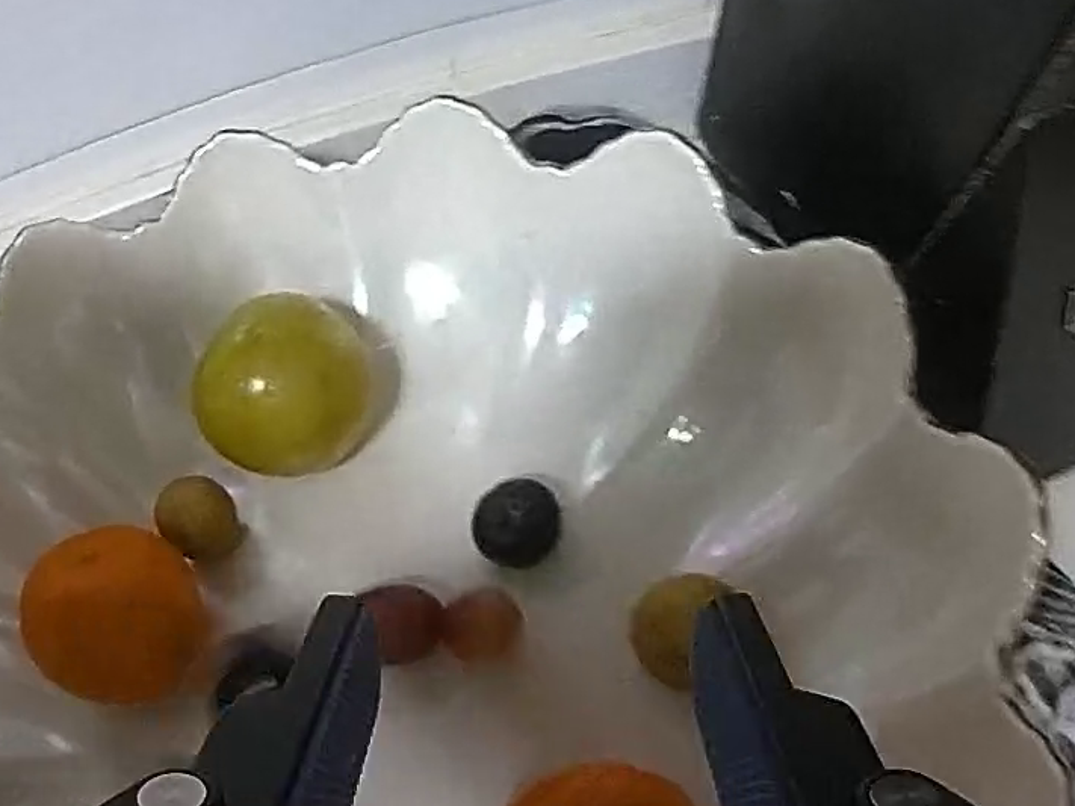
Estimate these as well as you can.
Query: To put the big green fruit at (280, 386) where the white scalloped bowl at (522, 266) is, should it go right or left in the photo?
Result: Right.
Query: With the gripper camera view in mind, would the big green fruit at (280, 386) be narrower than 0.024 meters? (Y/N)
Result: N.
